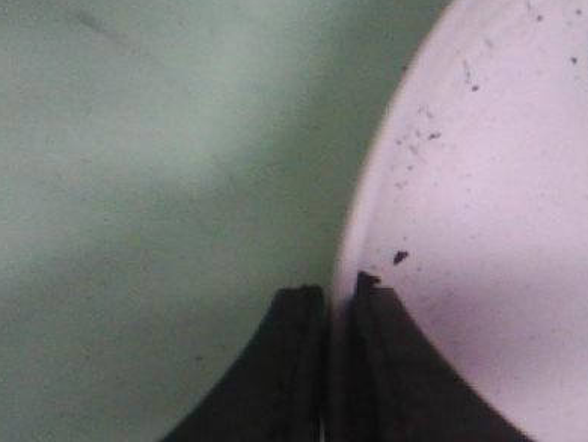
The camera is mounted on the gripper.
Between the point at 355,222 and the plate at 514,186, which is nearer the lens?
the point at 355,222
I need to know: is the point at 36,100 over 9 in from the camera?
nope
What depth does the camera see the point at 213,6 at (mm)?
161 mm
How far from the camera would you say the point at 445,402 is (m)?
0.085 m
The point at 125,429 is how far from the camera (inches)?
5.9 in
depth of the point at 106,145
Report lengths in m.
0.151 m
